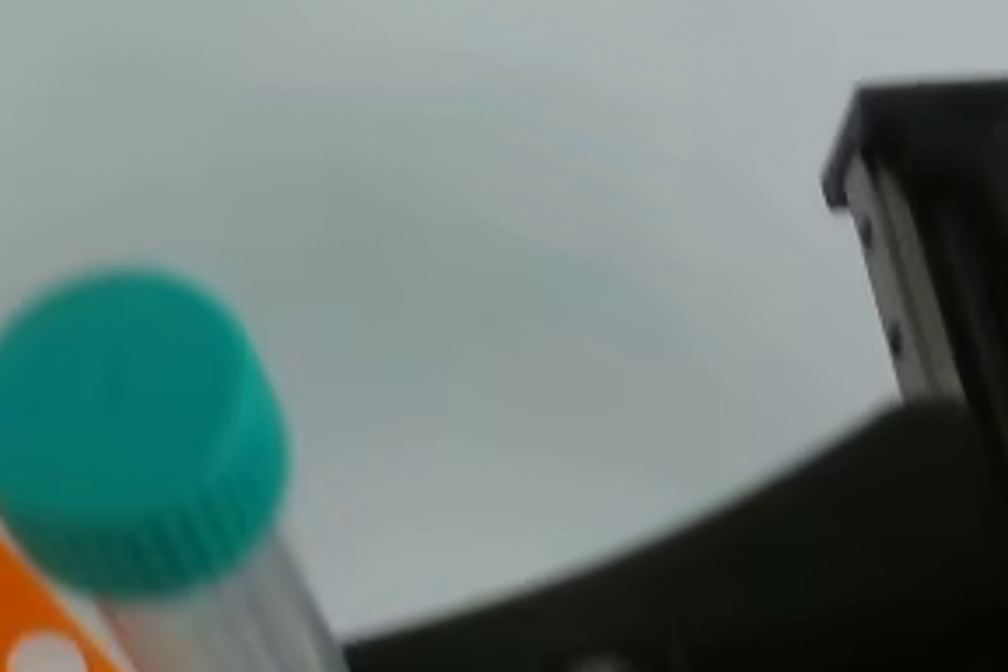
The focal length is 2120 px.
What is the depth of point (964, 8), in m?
0.65
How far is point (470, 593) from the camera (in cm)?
49.7
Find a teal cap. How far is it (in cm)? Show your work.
Location: (124, 435)
Opposite edges: (56, 291), (201, 582)
Size in the image = √((201 − 56)² + (582 − 291)²) = 325 px
Real size ≈ 2.0 cm
Distance from the camera = focal length × real size ÷ size in the image = 2120 × 2.0 ÷ 325 = 13.0 cm
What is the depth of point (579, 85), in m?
0.59
